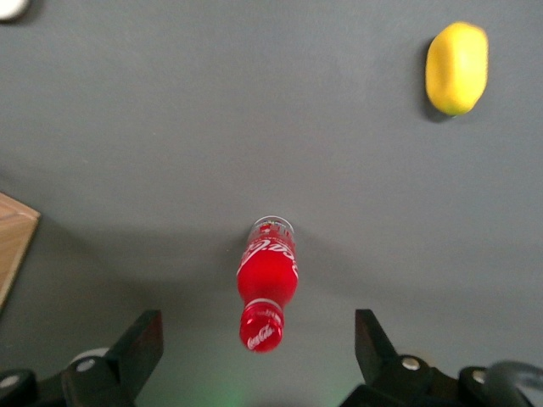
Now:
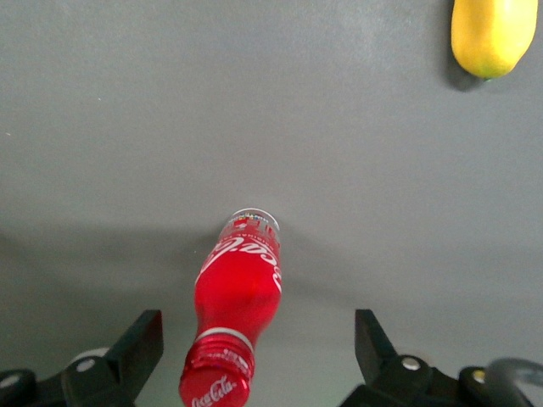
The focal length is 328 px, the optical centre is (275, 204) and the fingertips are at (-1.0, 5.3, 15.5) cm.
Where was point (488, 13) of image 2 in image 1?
[451, 69]
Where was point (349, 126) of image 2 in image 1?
[349, 151]
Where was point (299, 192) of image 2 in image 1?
[309, 202]
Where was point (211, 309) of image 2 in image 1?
[253, 288]
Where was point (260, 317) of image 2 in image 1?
[286, 292]
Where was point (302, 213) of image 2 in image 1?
[312, 219]
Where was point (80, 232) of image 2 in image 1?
[138, 235]
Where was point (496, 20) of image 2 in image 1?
[457, 74]
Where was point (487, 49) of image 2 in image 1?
[453, 94]
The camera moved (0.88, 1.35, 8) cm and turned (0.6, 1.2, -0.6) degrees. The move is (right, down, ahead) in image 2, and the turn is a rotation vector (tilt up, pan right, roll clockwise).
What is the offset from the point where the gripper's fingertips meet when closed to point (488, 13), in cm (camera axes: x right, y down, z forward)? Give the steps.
In image 1: (451, 69)
Lens distortion: small
With the camera's turn undone = (451, 69) rotated by (-0.6, -1.2, 0.6) degrees = (443, 76)
Shift in y = 76 - 13 = 63 px
Pixels from centre = 76 - 204 = -128 px
Depth = (focal length * move down - pixels from centre * move ahead) / shift = (328 * 1.35 - (-128) * 8) / 63 = (442.8 - (-1024)) / 63 = 1466.8 / 63 = 23.3 cm
Right of the camera: about 15.3 cm
Down from the camera: about -13.7 cm
From the fingertips = (right, down, depth) - fingertips = (15.3, -13.7, 23.3) - (-1.0, 5.3, 15.5) = (16.3, -19.0, 7.8) cm
Between the fingers? no
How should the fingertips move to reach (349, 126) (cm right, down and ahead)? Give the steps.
In image 1: (349, 151)
Lens distortion: small
With the camera's turn undone = (349, 151) rotated by (-0.6, -1.2, 0.6) degrees = (342, 155)
Shift in y = 155 - 126 = 29 px
Pixels from centre = 155 - 204 = -49 px
Depth = (focal length * move down - pixels from centre * move ahead) / shift = (328 * 1.35 - (-49) * 8) / 29 = (442.8 - (-392)) / 29 = 834.8 / 29 = 28.8 cm
Right of the camera = (x - centre x) * depth / focal length = (349 - 275) * 28.8 / 328 = 6.5 cm
Down from the camera = (y - centre y) * depth / focal length = (126 - 204) * 28.8 / 328 = -6.8 cm
From the fingertips = (right, down, depth) - fingertips = (6.5, -6.8, 28.8) - (-1.0, 5.3, 15.5) = (7.5, -12.1, 13.3) cm
Between the fingers? no
